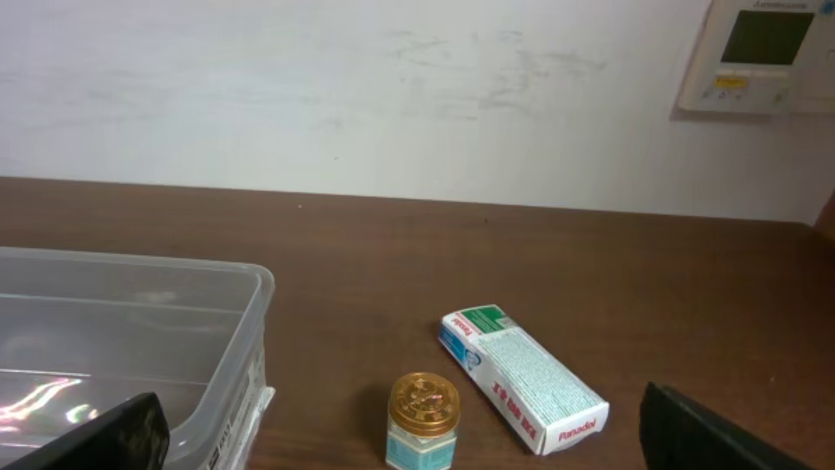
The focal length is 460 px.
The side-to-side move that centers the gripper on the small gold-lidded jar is 2 cm right.
